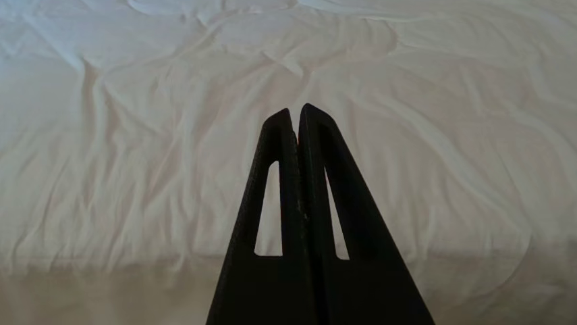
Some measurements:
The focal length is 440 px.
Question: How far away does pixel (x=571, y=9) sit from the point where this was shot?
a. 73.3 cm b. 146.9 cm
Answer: a

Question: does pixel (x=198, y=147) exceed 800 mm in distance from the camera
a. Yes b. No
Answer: b

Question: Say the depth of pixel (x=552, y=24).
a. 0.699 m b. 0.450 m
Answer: a

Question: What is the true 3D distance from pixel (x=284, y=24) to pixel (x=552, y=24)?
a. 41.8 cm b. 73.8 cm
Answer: a

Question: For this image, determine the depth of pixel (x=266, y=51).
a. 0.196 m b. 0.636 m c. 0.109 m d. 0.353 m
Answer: b

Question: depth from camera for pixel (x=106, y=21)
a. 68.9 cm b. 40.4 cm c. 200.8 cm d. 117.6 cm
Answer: a

